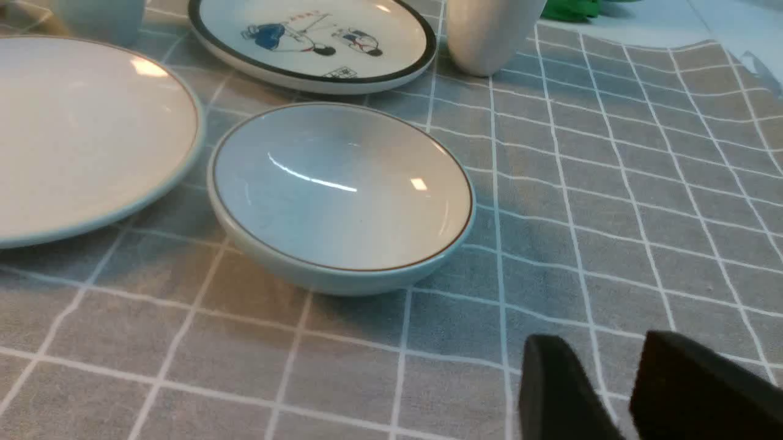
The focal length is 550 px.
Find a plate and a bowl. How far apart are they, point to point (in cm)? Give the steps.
Plate: at (79, 134), depth ≈ 30.5 cm
Bowl: at (342, 195), depth ≈ 31.5 cm
Difference across the image ≈ 14.7 cm
Depth difference = 31.5 - 30.5 = 1.0 cm
Total distance = √(difference across the image² + depth difference²) = √(14.7² + 1.0²) = 14.7 cm
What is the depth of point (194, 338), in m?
0.242
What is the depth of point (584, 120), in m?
0.455
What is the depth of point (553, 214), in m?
0.357
